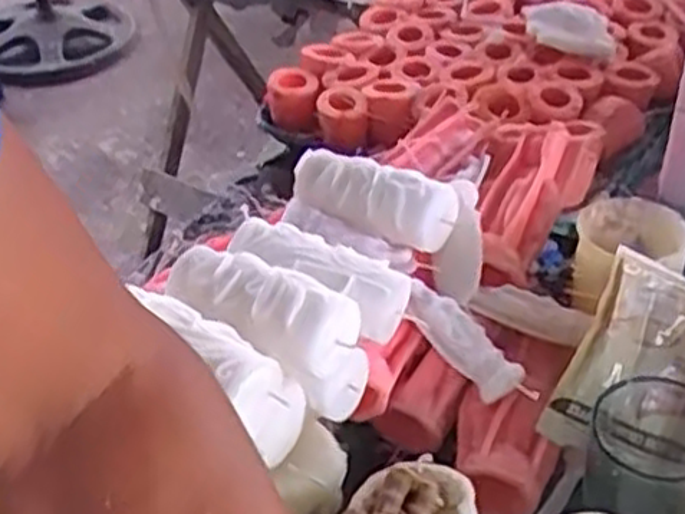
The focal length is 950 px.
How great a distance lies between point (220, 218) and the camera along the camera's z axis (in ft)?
2.709

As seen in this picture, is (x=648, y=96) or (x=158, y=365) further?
(x=648, y=96)

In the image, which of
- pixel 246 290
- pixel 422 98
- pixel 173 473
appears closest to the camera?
pixel 173 473

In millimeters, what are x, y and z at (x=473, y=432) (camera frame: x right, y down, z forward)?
(81, 109, 594)

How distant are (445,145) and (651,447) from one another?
26.6 centimetres

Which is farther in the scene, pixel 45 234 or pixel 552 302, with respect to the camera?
pixel 552 302

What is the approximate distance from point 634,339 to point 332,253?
0.632ft

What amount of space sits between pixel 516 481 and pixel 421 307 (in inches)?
5.08

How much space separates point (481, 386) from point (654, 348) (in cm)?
10.8

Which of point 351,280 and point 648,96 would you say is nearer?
point 351,280

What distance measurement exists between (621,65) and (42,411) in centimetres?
71.4

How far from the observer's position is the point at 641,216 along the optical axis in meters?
0.660

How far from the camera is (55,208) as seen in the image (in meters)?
0.307

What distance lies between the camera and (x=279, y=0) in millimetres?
1199

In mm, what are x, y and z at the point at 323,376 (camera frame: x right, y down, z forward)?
(-10, 65, 517)

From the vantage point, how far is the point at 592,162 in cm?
76.4

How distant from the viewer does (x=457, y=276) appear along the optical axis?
64.8 cm

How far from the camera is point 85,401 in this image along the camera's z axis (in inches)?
11.67

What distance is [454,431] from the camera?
0.605 meters

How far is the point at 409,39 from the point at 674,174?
0.304m

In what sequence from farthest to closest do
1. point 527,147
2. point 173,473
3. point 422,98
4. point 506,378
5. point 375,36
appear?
point 375,36
point 422,98
point 527,147
point 506,378
point 173,473

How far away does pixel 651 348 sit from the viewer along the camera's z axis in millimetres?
597

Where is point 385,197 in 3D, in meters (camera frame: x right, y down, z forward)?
(0.029, -0.040, 0.638)
